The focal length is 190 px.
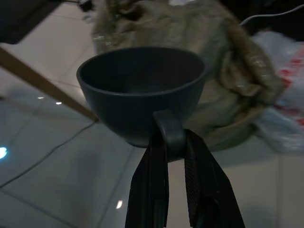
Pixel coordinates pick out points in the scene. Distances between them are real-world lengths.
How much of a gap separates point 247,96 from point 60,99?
66.5 cm

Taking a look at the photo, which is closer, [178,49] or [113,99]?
[113,99]

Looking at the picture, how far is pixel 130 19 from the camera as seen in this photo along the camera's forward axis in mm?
582

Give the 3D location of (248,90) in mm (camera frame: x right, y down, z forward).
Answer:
(246, -53, 487)

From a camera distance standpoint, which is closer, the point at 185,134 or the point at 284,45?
the point at 185,134

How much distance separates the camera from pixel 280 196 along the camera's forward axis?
0.639m

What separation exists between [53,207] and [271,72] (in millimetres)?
916

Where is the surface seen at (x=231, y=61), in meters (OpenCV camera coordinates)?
(0.216, -0.135, 0.524)

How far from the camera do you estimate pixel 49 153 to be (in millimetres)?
879

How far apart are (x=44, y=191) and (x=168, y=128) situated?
92.3 centimetres

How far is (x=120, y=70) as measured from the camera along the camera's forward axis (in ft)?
0.574

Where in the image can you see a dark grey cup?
(141, 90)

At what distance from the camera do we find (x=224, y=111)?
498 mm

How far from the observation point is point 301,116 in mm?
648

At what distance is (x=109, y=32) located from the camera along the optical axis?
58.5 centimetres

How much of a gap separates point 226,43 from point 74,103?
0.625 meters

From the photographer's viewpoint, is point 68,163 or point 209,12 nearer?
point 209,12

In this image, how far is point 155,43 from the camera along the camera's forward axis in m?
0.502
